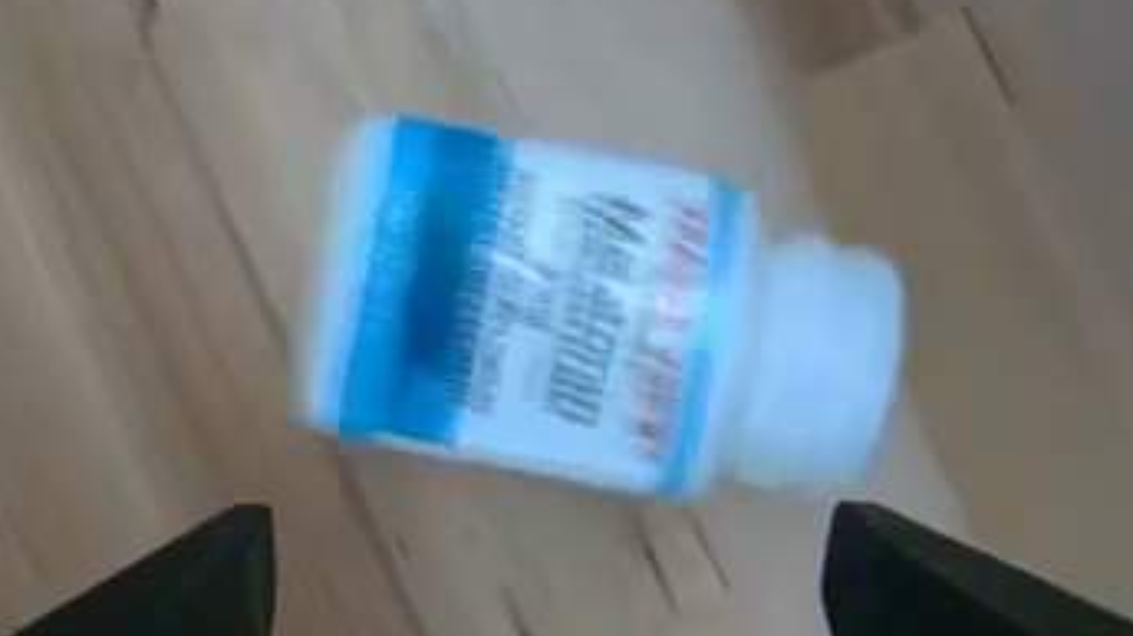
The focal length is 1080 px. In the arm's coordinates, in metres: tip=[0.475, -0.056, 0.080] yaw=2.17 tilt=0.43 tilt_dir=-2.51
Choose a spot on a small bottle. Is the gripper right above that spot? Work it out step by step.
Small bottle: at (564, 331)
Where the gripper would land: (530, 508)
Error right in the picture ~ 0.003 m
Error up in the picture ~ 0.028 m
Picture right, in the arm's axes = (cos(yaw), sin(yaw)) = (cos(2.17), sin(2.17)) = (-0.564, 0.826)
Picture up, in the arm's axes = (-sin(yaw), cos(yaw)) = (-0.826, -0.564)
Move = error right * picture right + error up * picture up = 0.003 * (-0.564, 0.826) + 0.028 * (-0.826, -0.564) = (-0.025, -0.013) m
Goal = tip + move = (0.475, -0.056) + (-0.025, -0.013) = (0.450, -0.069) m
Length of the move = sqrt((-0.025)**2 + (-0.013)**2) = 0.028 m
Lined up (within 0.02 m)? 0.028 >= 0.02, so no
